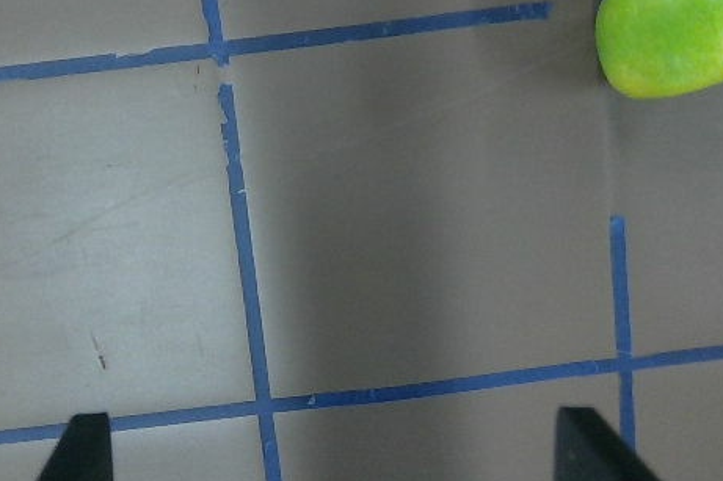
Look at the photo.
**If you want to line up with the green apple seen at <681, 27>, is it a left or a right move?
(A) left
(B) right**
B

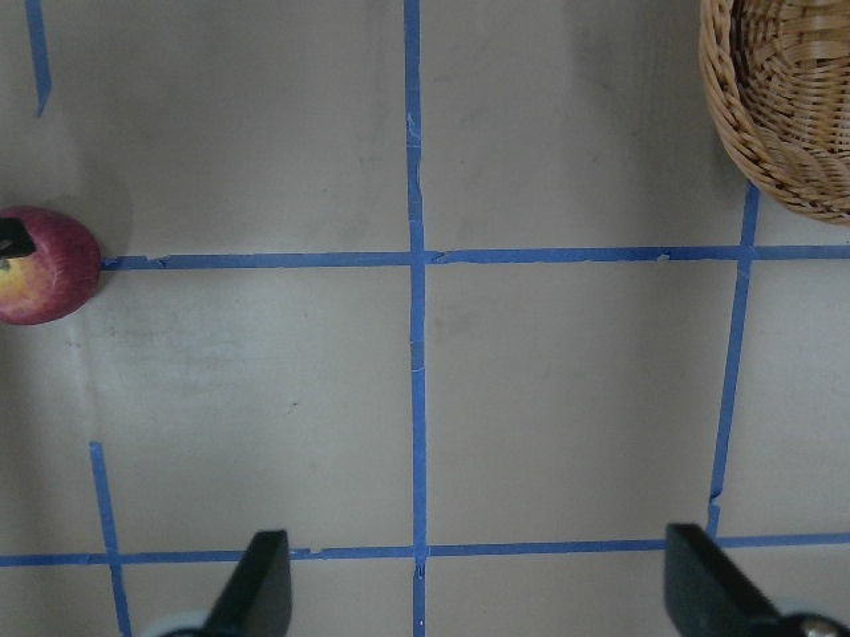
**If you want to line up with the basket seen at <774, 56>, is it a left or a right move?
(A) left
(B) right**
B

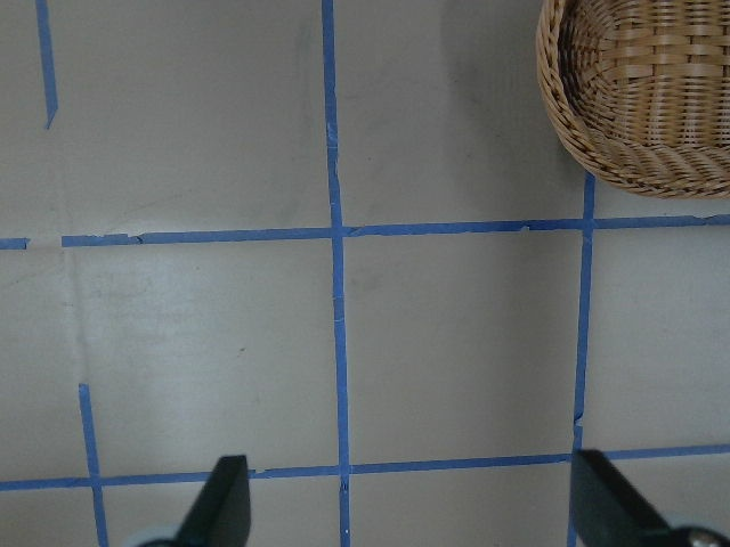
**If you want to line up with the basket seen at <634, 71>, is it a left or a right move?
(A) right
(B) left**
A

